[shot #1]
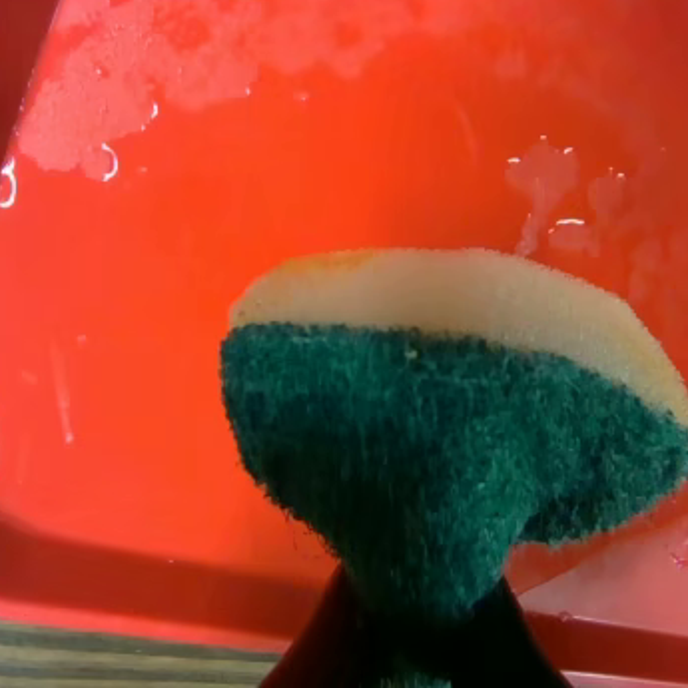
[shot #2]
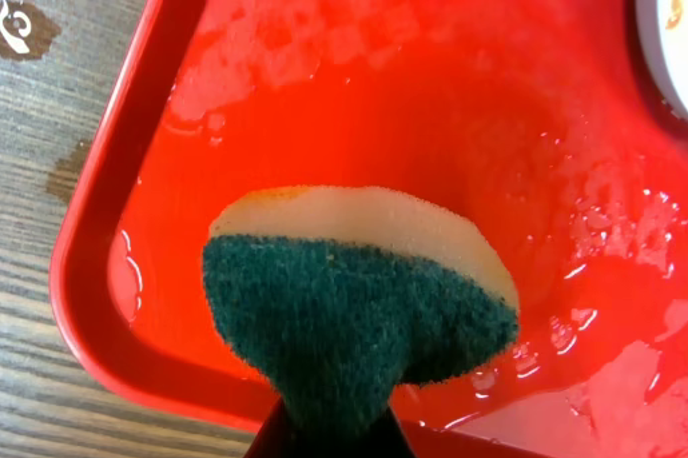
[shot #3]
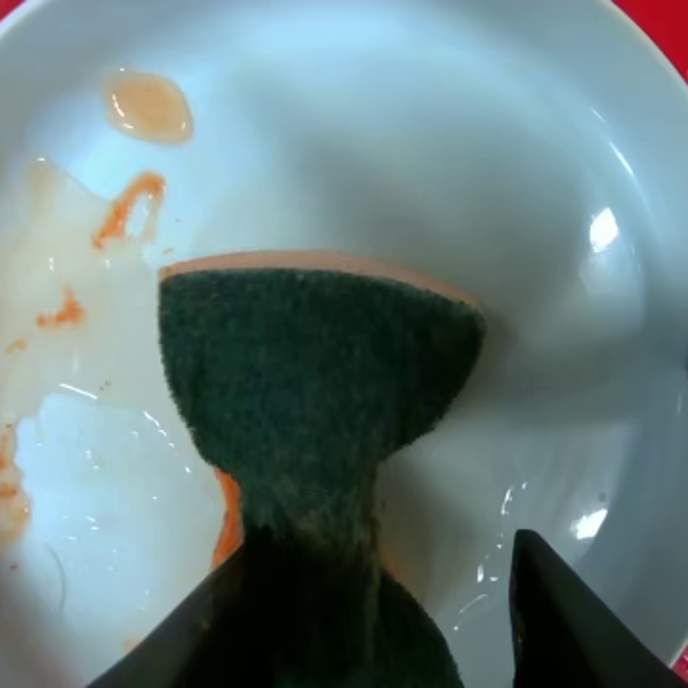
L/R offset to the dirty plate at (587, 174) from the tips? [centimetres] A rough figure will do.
5 cm to the right
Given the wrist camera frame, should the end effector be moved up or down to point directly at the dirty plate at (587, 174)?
up
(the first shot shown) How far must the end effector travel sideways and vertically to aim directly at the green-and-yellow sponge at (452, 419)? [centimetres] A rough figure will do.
0 cm to the right / 3 cm up
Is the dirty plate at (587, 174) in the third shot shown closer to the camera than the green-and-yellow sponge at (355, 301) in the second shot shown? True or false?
false
